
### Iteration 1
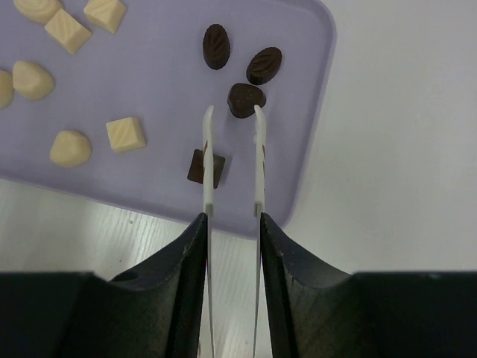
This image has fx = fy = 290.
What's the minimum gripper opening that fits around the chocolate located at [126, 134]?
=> about 2.9 cm

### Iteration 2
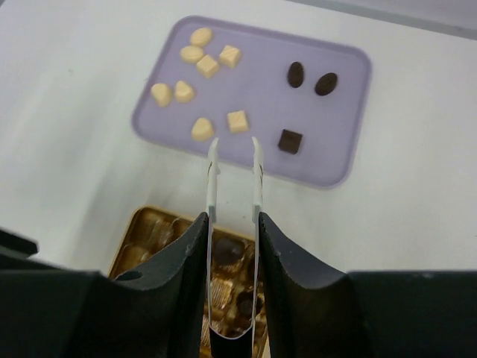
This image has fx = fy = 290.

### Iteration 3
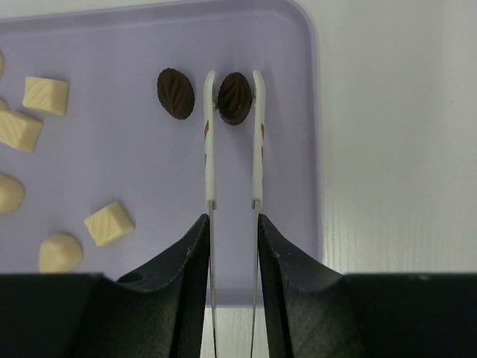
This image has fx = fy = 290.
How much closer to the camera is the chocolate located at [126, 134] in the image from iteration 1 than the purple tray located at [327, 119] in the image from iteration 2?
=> 15.6 cm
